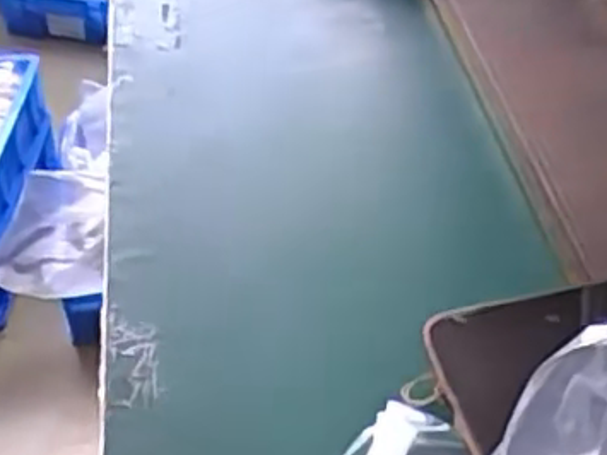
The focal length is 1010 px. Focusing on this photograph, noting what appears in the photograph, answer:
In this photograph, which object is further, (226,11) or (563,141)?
(226,11)

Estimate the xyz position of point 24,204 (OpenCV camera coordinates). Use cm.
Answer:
(-37.8, -3.1, 137.4)

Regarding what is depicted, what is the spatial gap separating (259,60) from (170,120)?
67 millimetres

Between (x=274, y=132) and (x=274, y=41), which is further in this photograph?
(x=274, y=41)

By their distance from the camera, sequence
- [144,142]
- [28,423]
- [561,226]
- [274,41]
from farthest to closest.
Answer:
[28,423] > [274,41] > [144,142] > [561,226]

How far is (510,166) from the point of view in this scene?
0.463m

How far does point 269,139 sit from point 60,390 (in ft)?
3.159

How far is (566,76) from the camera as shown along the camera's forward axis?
51.1 centimetres

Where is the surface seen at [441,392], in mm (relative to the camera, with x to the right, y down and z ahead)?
(48, 57, 345)

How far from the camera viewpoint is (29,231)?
1.378 metres

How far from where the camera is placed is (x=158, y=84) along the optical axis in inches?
21.29

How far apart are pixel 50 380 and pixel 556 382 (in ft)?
4.008

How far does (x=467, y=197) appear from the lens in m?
0.452

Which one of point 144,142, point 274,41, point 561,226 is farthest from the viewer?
point 274,41

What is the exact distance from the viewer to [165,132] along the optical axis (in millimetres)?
508

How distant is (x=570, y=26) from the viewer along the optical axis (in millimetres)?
545

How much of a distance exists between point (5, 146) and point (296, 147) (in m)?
1.143

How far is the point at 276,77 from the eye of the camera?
0.539 m

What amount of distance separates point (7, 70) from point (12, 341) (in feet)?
1.408

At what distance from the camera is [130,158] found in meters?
0.493

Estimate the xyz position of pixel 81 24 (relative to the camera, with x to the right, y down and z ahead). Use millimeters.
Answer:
(-452, -413, 2060)

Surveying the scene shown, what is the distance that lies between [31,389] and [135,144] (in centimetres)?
96.3

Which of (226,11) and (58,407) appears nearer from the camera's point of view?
(226,11)
